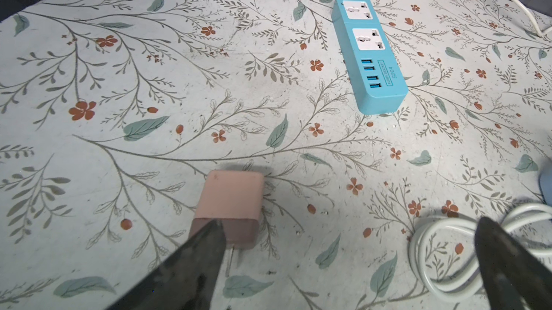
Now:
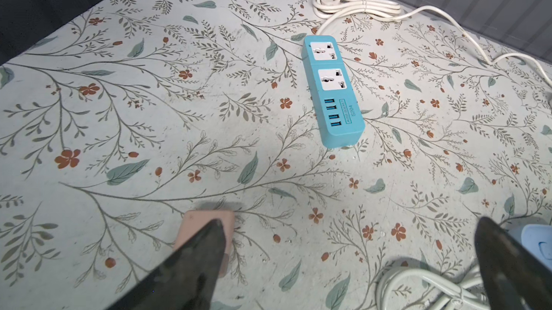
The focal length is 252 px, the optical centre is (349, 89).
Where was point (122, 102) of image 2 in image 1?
[141, 56]
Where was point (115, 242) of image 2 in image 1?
[132, 202]
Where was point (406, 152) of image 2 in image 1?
[453, 123]
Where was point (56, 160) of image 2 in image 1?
[71, 111]
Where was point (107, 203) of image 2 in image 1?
[123, 160]
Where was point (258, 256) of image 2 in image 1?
[291, 227]
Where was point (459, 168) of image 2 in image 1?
[514, 143]
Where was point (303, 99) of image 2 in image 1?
[335, 62]
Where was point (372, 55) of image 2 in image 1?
[408, 20]
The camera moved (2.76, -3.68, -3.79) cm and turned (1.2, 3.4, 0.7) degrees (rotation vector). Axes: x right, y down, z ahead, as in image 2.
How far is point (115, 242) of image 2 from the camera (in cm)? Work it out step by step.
Same point in image 1: (132, 202)
Lens distortion: small, but non-square pixels can throw off triangulation
Estimated depth: about 21.1 cm
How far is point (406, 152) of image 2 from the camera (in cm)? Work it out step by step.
Same point in image 1: (453, 123)
Lens distortion: small
With the camera's turn undone = (453, 123) rotated by (-1.2, -3.4, -0.7) degrees = (437, 126)
Shift in x = 437 - 406 = 31 px
Pixels from centre = 437 - 349 = 88 px
Depth = (focal length * move right - pixels from centre * move ahead) / shift = (252 * 2.76 - 88 * (-3.79)) / 31 = (695.52 - (-333.52)) / 31 = 1029.04 / 31 = 33.2 cm
